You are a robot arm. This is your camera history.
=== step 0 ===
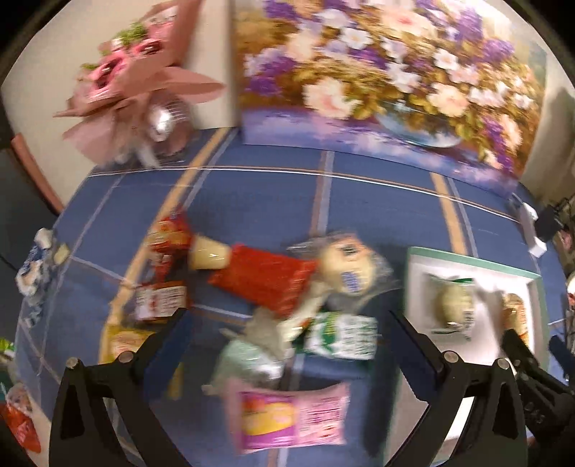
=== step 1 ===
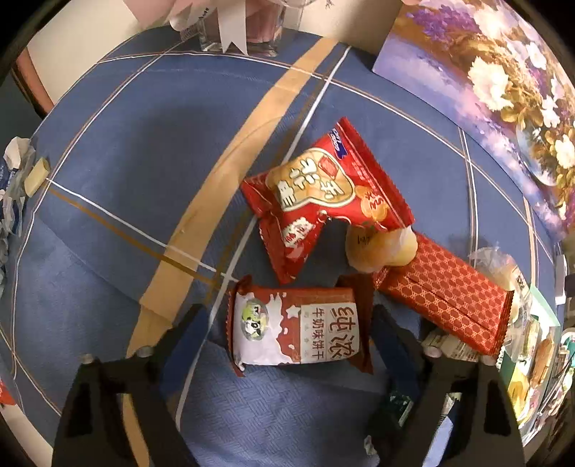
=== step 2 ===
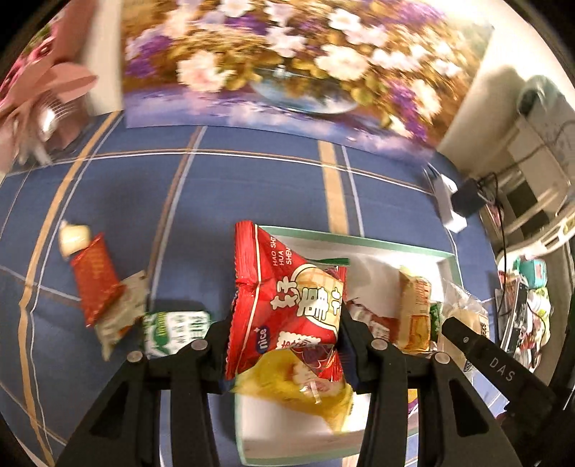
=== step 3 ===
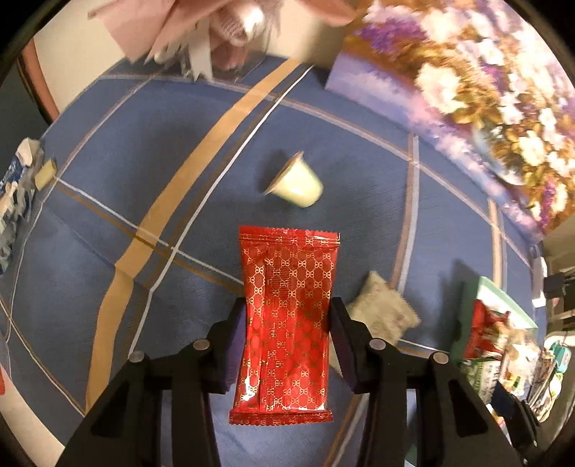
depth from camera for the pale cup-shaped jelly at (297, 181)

171 mm

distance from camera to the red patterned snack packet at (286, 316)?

112 mm

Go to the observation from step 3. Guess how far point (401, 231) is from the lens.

210 mm

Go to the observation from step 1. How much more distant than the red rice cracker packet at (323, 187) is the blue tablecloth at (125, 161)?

41 mm

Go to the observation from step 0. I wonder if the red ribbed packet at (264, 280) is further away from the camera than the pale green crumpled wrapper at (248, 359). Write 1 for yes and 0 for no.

1

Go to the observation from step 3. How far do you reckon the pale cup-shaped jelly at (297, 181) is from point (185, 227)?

101 mm

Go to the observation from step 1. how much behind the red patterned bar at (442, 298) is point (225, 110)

41 mm

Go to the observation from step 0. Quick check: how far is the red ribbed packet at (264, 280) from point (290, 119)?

281 mm

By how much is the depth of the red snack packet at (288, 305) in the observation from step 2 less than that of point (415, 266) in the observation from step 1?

51 mm

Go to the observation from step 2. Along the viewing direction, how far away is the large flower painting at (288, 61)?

233 mm

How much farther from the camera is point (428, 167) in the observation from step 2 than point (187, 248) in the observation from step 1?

271 mm

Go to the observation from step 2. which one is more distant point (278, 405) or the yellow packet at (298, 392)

Point (278, 405)

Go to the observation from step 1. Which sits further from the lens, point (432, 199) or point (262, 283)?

Point (432, 199)

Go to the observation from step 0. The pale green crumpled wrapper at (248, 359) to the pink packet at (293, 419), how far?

65 mm

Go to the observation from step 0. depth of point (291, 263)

202 mm

